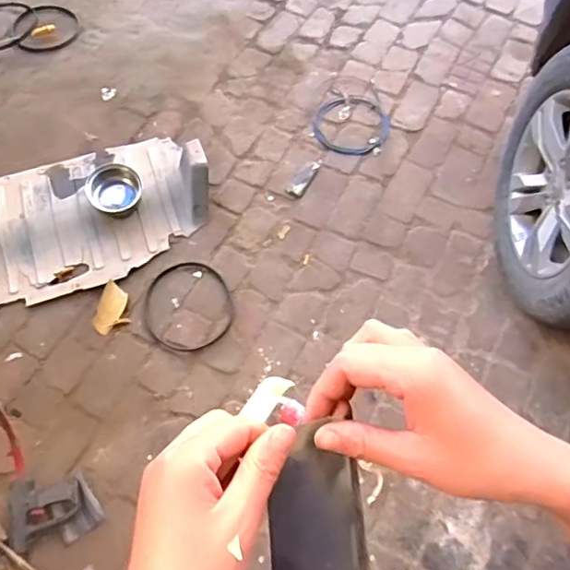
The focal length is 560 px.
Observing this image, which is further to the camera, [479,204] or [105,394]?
[479,204]

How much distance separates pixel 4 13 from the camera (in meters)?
2.022

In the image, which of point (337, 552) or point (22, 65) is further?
point (22, 65)

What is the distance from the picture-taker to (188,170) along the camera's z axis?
1617mm

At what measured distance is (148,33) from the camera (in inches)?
79.56

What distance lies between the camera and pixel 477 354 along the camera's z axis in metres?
1.495

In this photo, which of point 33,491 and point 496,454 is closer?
point 496,454

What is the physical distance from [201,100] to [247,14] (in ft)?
1.510

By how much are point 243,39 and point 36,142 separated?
827mm

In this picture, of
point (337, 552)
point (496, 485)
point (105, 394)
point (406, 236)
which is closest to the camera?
point (496, 485)

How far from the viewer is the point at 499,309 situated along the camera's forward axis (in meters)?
1.594

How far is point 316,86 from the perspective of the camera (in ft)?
6.353

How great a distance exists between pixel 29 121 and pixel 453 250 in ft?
4.685

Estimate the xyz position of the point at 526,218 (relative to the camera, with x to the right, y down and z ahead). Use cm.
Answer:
(63.9, -17.8, 150.4)

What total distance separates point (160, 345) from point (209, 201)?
1.531ft

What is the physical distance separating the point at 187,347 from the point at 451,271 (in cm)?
76.9

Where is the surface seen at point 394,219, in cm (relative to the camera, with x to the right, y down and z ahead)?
(32.9, -19.9, 169.9)

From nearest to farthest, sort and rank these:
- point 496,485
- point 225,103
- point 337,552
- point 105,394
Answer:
point 496,485
point 337,552
point 105,394
point 225,103

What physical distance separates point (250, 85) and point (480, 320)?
3.614 feet

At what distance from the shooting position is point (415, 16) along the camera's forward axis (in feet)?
6.794

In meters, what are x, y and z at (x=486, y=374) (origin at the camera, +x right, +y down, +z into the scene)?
(0.520, 0.229, 1.469)

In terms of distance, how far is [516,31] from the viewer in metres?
2.015

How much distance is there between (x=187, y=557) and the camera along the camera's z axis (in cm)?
26.8
